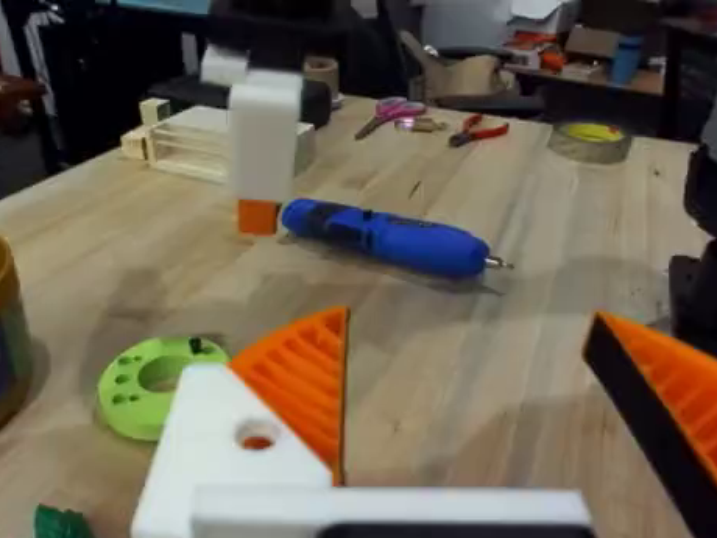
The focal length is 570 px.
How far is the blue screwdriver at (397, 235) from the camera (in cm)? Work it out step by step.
Physical span ~ 4.3 cm
Endpoints: (392, 263), (401, 217)
Apparent span = sqrt((401 - 392)**2 + (263 - 217)**2) = 47 px
Distance from the camera = focal length * physical span / apparent span = 570 * 4.3 / 47 = 52.1 cm
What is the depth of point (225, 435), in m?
0.136
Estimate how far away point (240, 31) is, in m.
0.256
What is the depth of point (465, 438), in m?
0.368
